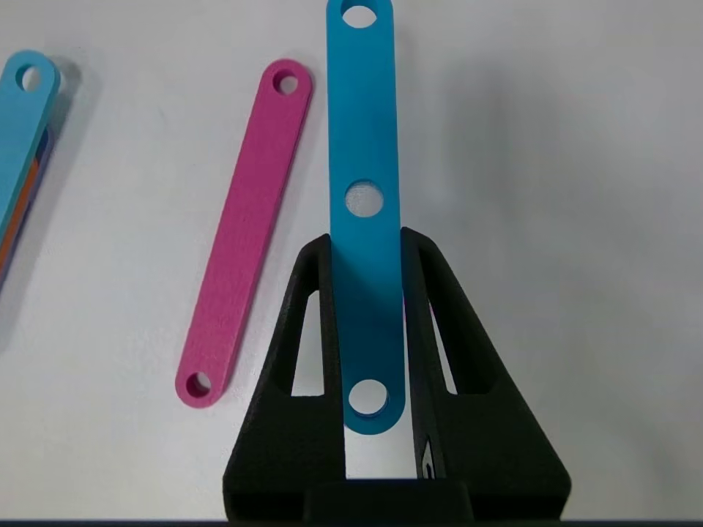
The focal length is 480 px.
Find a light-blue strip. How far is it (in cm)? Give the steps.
Pixel: (365, 146)
Edge pixels: (330, 218), (400, 216)
Span in pixels = √((400 − 330)² + (218 − 216)²) = 70 px
True span ≈ 1.8 cm
Depth = focal length × true span / span in pixels = 480 × 1.8 / 70 = 12.3 cm
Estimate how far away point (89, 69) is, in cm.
18.2
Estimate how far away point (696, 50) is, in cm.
16.6
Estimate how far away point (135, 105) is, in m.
0.180
